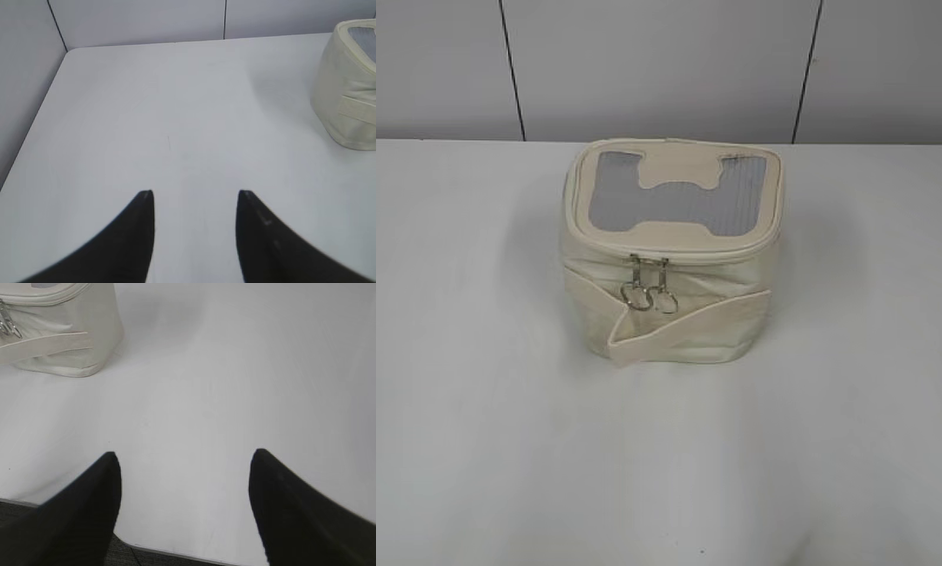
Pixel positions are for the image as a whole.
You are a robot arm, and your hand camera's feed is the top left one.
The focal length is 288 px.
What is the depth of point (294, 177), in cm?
40.8
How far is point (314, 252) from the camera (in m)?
0.076
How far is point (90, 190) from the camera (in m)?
0.406
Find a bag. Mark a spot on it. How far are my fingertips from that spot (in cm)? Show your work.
Where the fingertips would meet: pixel (194, 217), depth: about 12.0 cm
Bag: pixel (347, 88), depth: about 39.4 cm
Forward = object depth - fingertip depth = 39.4 - 12.0 = 27.4 cm
Right of the fingertips: about 21.3 cm
Down from the fingertips: about -9.4 cm
Straight-line distance = sqrt(forward^2 + right^2 + down^2) = sqrt(27.4^2 + 21.3^2 + (-9.4)^2) = 36.0 cm
